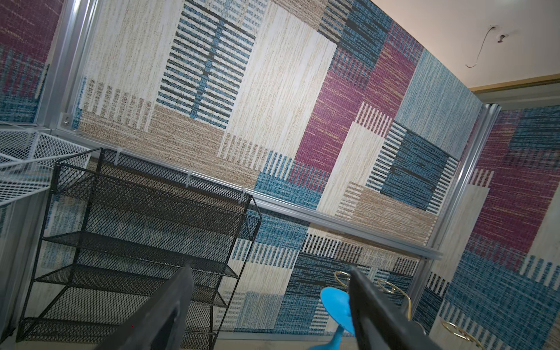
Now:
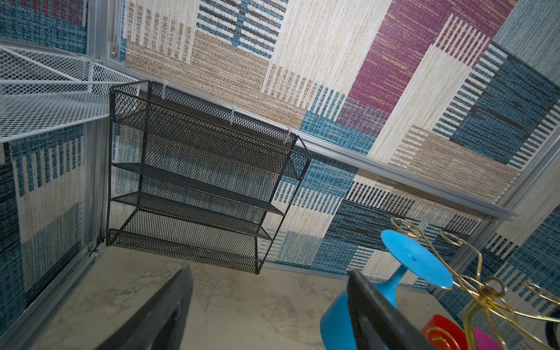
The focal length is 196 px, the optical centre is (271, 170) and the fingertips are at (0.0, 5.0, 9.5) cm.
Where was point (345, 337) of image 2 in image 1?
out of view
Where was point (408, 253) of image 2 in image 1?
[344, 309]
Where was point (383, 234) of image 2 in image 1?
[324, 291]
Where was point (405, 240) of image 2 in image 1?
[343, 296]
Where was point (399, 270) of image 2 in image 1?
[338, 328]
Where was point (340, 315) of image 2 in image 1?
out of view
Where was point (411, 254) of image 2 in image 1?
[347, 310]
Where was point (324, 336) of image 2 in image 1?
out of view
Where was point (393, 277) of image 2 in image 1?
[335, 336]
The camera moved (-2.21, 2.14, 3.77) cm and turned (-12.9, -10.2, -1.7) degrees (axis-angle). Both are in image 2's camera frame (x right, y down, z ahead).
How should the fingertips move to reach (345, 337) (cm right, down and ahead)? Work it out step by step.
Match in image 1: out of view, so can't triangulate
Estimated depth ≈ 24.6 cm
Right of the camera ≈ 9.4 cm
Down from the camera ≈ 19.7 cm
Offset = (right, down, depth) - fingertips = (9.4, 19.7, 24.6) - (0.0, 5.0, 9.5) = (9.4, 14.7, 15.1) cm
Between the fingers? no
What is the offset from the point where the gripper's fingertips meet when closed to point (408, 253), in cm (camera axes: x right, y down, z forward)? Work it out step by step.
Match in image 1: (344, 309)
Lens distortion: small
Without the rotation = (344, 309) rotated by (12.9, 10.2, 1.7) degrees = (371, 261)
Shift in x = 371 - 408 = -37 px
Pixels from centre = 371 - 271 = 100 px
Depth = (focal length · move right - pixels from centre · move ahead) / shift = (196 · (-2.21) - 100 · 3.77) / (-37) = (-433.16 - 377) / (-37) = -810.16 / (-37) = 21.9 cm
Right of the camera ≈ 15.4 cm
Down from the camera ≈ 8.7 cm
Offset = (right, down, depth) - fingertips = (15.4, 8.7, 21.9) - (0.0, 5.0, 9.5) = (15.4, 3.7, 12.4) cm
Between the fingers? no
